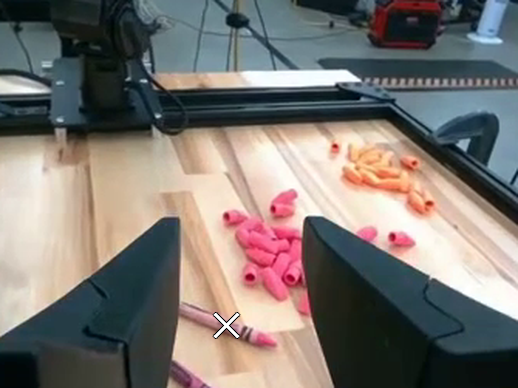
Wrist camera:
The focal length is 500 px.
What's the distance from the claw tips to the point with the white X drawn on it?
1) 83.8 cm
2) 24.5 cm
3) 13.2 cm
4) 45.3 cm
2
